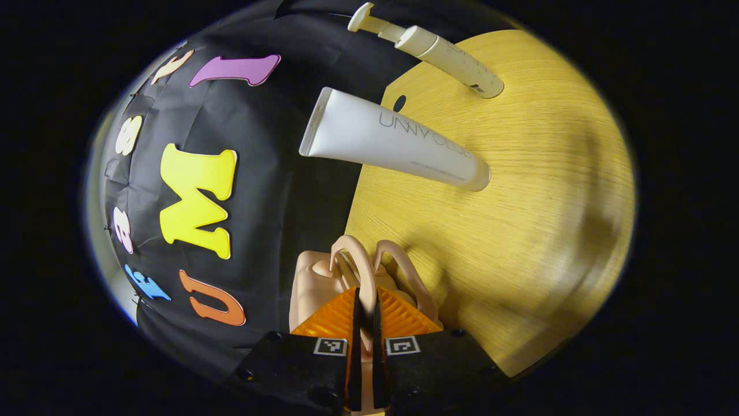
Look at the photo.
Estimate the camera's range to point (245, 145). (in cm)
~37.6 cm

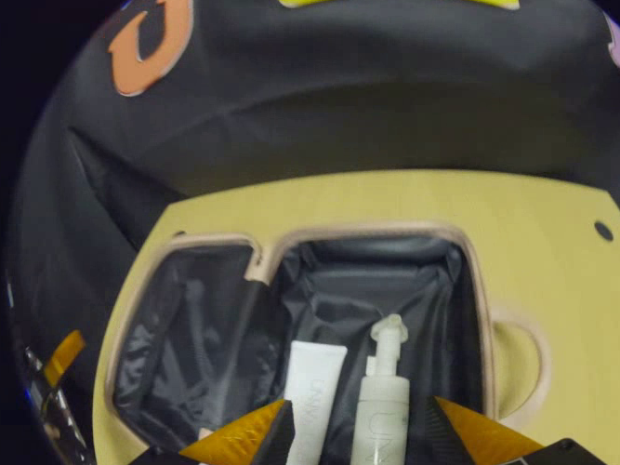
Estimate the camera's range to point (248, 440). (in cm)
~9.3 cm

